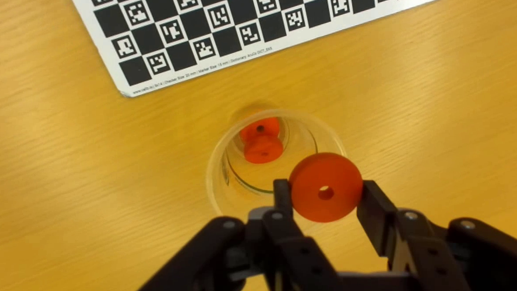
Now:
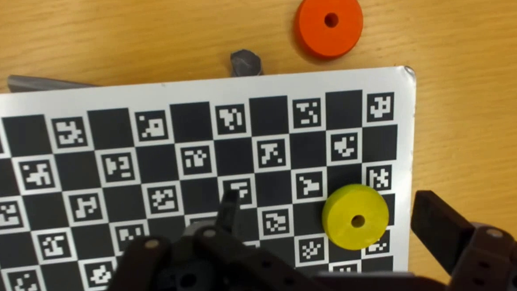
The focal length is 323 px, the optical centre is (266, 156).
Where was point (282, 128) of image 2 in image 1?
out of view
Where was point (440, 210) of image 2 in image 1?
on the gripper
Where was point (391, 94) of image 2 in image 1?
out of view
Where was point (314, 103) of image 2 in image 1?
out of view
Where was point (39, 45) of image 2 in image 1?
out of view
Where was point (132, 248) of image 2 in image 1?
on the gripper
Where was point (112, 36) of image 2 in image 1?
out of view
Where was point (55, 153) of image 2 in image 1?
out of view
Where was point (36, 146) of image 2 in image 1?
out of view
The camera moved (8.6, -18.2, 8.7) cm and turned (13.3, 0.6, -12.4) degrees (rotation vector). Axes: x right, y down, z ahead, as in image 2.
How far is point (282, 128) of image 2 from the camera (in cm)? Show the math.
In image 1: out of view, so can't triangulate
Estimated depth ≈ 17.1 cm
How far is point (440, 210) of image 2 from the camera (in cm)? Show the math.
In image 1: it moves with the camera, so can't triangulate
Estimated depth ≈ 13.4 cm
